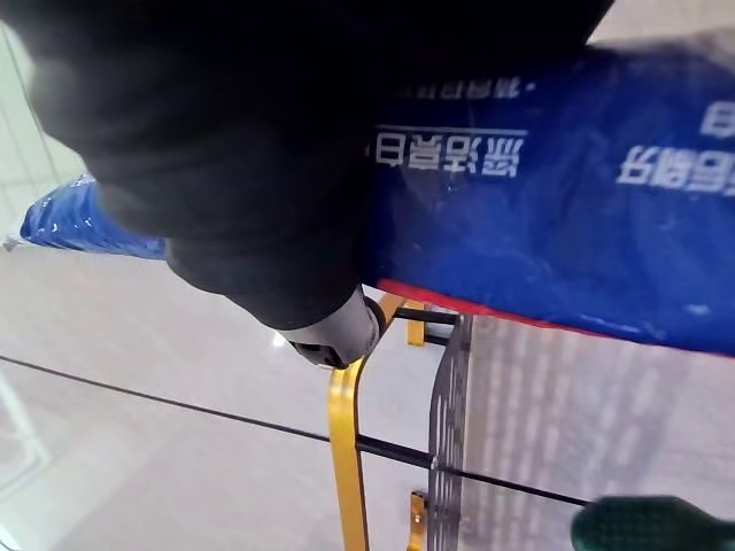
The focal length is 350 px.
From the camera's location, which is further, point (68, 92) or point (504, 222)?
point (504, 222)

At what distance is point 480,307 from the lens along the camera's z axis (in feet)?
0.22

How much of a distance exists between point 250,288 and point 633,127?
67 mm

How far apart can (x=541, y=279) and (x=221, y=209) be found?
55 millimetres

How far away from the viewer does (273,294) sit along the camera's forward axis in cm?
6.7

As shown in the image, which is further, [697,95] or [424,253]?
[424,253]

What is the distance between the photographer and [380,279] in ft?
0.25

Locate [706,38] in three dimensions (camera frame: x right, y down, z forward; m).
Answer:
(0.049, -0.035, 0.046)

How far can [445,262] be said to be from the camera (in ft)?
0.23

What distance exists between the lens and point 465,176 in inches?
2.43

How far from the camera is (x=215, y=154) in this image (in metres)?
0.05

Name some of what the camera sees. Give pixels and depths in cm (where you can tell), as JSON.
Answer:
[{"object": "tube", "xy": [644, 231], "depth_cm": 5.2}, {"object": "black-and-yellow wire shelf", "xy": [343, 436]}]

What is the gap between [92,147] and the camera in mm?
47

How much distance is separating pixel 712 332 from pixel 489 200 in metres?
0.04

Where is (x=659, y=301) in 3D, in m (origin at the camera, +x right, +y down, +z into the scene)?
(0.046, 0.002, 0.052)

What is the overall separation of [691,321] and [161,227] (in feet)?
0.27

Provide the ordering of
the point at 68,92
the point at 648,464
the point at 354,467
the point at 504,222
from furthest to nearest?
the point at 648,464 > the point at 354,467 > the point at 504,222 > the point at 68,92

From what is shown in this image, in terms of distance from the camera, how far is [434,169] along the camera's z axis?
0.06m
